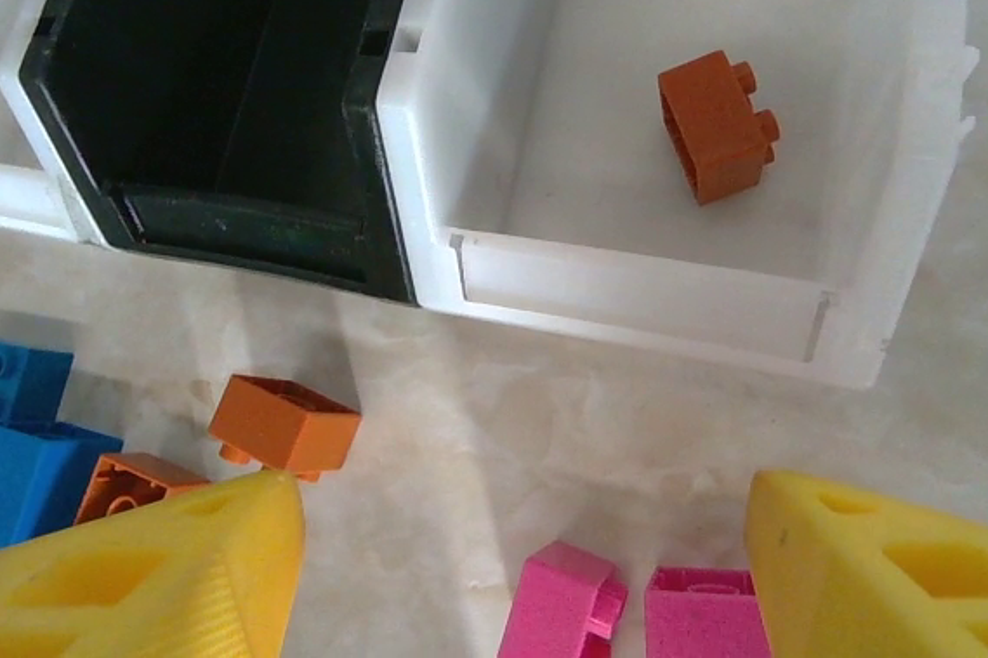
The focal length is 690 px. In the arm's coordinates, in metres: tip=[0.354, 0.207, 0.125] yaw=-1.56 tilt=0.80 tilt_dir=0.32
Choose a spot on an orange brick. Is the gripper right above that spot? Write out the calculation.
Orange brick: pixel (283, 424)
Spot straight below the gripper: (640, 480)
Gap right in the picture ≈ -0.098 m
Gap up in the picture ≈ 0.016 m
Picture right, in the arm's axes = (cos(yaw), sin(yaw)) = (cos(-1.56), sin(-1.56)) = (0.011, -1.000)
Picture up, in the arm's axes = (-sin(yaw), cos(yaw)) = (1.000, 0.011)
Move = gap right × picture right + gap up × picture up = -0.098 × (0.011, -1.000) + 0.016 × (1.000, 0.011) = (0.015, 0.098) m
Goal = tip + move = (0.354, 0.207) + (0.015, 0.098) = (0.369, 0.305) m
Length of the move = √(0.015² + 0.098²) = 0.099 m
Lined up (within 0.02 m)? 0.099 ≥ 0.02, so no
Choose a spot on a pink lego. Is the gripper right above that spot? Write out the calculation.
Pink lego: pixel (568, 601)
Spot straight below the gripper: (640, 480)
Gap right in the picture ≈ -0.014 m
Gap up in the picture ≈ -0.028 m
Picture right, in the arm's axes = (cos(yaw), sin(yaw)) = (cos(-1.56), sin(-1.56)) = (0.011, -1.000)
Picture up, in the arm's axes = (-sin(yaw), cos(yaw)) = (1.000, 0.011)
Move = gap right × picture right + gap up × picture up = -0.014 × (0.011, -1.000) + (-0.028) × (1.000, 0.011) = (-0.028, 0.014) m
Goal = tip + move = (0.354, 0.207) + (-0.028, 0.014) = (0.326, 0.221) m
Length of the move = √((-0.028)² + 0.014²) = 0.031 m
Lined up (within 0.02 m)? 0.031 ≥ 0.02, so no
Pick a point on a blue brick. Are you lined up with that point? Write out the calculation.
Blue brick: pixel (13, 381)
Spot straight below the gripper: (640, 480)
Gap right in the picture ≈ -0.224 m
Gap up in the picture ≈ 0.033 m
Picture right, in the arm's axes = (cos(yaw), sin(yaw)) = (cos(-1.56), sin(-1.56)) = (0.011, -1.000)
Picture up, in the arm's axes = (-sin(yaw), cos(yaw)) = (1.000, 0.011)
Move = gap right × picture right + gap up × picture up = -0.224 × (0.011, -1.000) + 0.033 × (1.000, 0.011) = (0.031, 0.224) m
Goal = tip + move = (0.354, 0.207) + (0.031, 0.224) = (0.385, 0.431) m
Length of the move = √(0.031² + 0.224²) = 0.226 m
Lined up (within 0.02 m)? 0.226 ≥ 0.02, so no
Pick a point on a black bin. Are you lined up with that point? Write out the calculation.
Black bin: pixel (205, 59)
Spot straight below the gripper: (640, 480)
Gap right in the picture ≈ -0.146 m
Gap up in the picture ≈ 0.148 m
Picture right, in the arm's axes = (cos(yaw), sin(yaw)) = (cos(-1.56), sin(-1.56)) = (0.011, -1.000)
Picture up, in the arm's axes = (-sin(yaw), cos(yaw)) = (1.000, 0.011)
Move = gap right × picture right + gap up × picture up = -0.146 × (0.011, -1.000) + 0.148 × (1.000, 0.011) = (0.146, 0.148) m
Goal = tip + move = (0.354, 0.207) + (0.146, 0.148) = (0.500, 0.355) m
Length of the move = √(0.146² + 0.148²) = 0.208 m
Lined up (within 0.02 m)? 0.208 ≥ 0.02, so no
